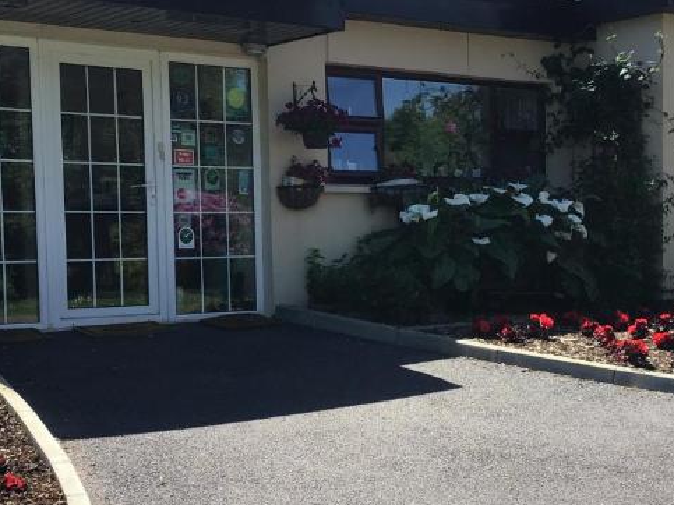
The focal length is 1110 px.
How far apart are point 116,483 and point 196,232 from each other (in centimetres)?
549

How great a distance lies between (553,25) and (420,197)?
2851 millimetres

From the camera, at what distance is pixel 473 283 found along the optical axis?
10.5 meters

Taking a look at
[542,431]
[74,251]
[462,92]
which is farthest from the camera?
[462,92]

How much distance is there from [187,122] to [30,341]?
9.10 feet

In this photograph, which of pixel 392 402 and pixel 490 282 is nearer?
pixel 392 402

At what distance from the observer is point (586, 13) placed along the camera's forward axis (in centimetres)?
1293

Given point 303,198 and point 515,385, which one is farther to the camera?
point 303,198

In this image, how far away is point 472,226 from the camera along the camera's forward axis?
35.6 feet

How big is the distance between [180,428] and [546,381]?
9.64 ft

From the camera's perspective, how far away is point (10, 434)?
6366 mm

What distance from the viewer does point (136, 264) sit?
1076 centimetres

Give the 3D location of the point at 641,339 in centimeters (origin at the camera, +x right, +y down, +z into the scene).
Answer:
(252, 72, 904)

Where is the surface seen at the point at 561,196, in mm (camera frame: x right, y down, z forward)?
(2452, -613, 12026)

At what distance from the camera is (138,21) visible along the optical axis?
1017 cm

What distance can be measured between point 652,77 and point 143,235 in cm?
586

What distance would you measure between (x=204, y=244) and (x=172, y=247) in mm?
357

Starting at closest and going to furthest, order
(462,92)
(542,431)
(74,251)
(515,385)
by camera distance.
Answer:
1. (542,431)
2. (515,385)
3. (74,251)
4. (462,92)

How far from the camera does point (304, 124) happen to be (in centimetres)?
1118

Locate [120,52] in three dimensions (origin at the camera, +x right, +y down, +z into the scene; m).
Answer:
(-2.05, -1.89, 10.69)

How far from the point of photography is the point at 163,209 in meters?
10.9

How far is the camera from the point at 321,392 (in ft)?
26.2

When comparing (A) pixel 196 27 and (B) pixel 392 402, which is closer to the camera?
(B) pixel 392 402
